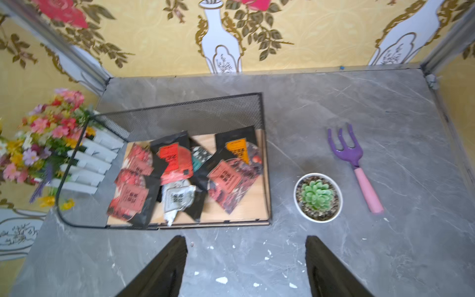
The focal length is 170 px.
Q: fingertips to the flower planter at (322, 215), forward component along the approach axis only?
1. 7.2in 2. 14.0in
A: 1
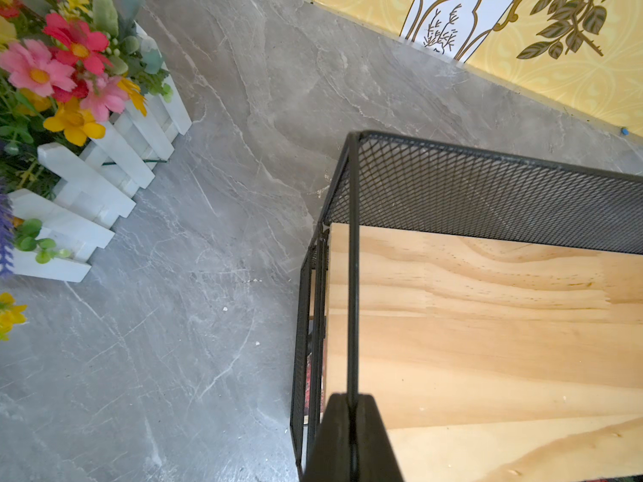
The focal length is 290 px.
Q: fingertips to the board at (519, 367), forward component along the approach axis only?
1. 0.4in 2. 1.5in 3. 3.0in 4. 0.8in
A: 3
